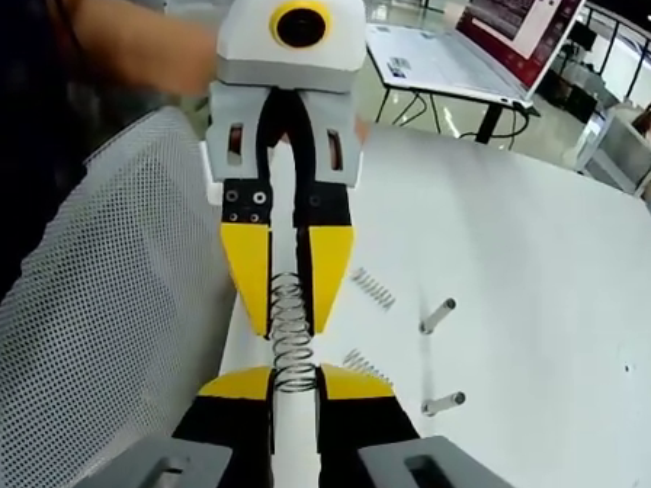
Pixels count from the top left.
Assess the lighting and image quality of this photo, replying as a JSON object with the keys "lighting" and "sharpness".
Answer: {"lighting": "bright", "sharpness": "slightly soft"}
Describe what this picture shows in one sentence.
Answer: Two grippers with yellow-tipped fingers hold a metal coil spring between them over a white table, with two more springs and two metal pegs on the table and a laptop on another table in the background.
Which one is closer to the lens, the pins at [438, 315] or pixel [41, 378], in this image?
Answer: Pixel [41, 378] sits closer.
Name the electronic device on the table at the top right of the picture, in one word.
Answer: Laptop
